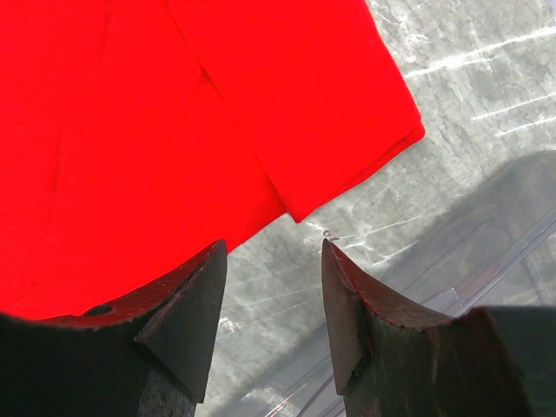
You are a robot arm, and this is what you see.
> Which side would I find the red cloth @ (x=165, y=128) on relative to my fingers, left or right?
1: right
2: left
2: left
> Tell me the along-axis distance from the gripper's tips to the red cloth @ (x=165, y=128).
1: 0.19 meters
2: 0.11 meters
3: 0.07 meters
4: 0.32 meters
3: 0.07 meters
